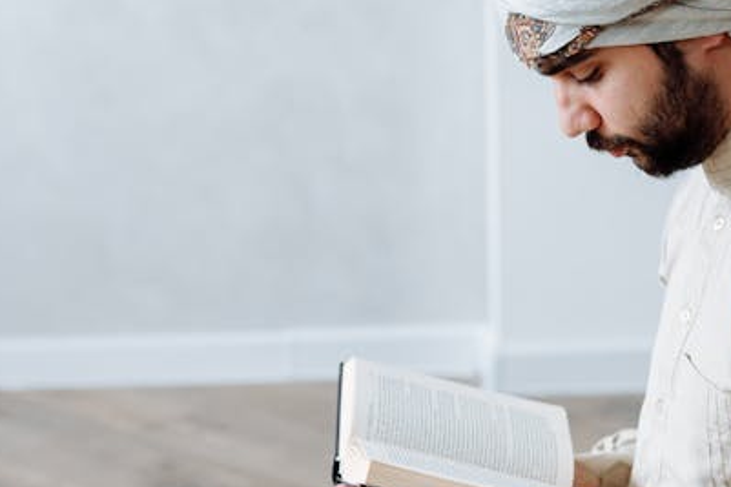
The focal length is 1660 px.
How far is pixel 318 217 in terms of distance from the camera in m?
3.78

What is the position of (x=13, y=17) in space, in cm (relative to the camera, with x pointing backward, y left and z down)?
(-365, 77, -50)

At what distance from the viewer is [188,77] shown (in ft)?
12.1

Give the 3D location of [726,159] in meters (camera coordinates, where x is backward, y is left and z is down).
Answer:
(-1.40, -0.30, -0.07)

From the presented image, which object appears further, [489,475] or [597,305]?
[597,305]

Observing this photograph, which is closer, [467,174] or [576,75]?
[576,75]

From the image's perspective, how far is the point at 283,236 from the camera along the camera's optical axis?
3786 millimetres

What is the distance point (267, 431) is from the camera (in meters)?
3.47

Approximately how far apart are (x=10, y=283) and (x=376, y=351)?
86cm

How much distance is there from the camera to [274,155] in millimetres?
3741

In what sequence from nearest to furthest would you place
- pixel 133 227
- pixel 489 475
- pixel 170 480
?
pixel 489 475 < pixel 170 480 < pixel 133 227

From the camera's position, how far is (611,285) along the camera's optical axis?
364 cm

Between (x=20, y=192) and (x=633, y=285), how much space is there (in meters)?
1.39

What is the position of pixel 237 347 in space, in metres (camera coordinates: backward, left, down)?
(-3.80, 0.29, 0.24)

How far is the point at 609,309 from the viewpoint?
12.0 ft

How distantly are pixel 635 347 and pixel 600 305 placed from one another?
12 centimetres

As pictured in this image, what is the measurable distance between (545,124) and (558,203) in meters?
0.18

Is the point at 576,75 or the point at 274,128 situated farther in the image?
the point at 274,128

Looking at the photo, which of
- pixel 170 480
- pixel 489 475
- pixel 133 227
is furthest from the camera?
pixel 133 227

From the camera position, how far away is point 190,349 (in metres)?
3.80

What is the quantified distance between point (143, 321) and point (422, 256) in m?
0.66

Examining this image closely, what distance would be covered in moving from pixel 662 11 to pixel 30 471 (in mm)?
2223

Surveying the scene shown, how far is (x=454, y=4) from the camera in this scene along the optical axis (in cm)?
367
